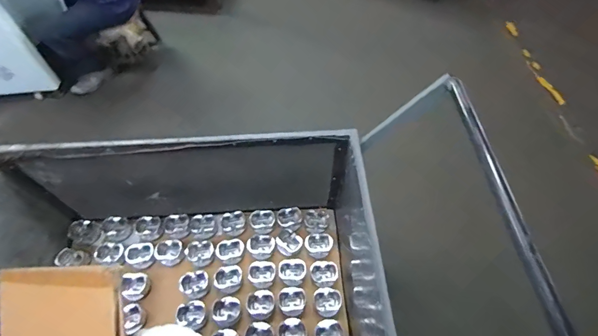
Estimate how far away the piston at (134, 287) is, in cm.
119.9
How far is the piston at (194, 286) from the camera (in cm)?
119.4
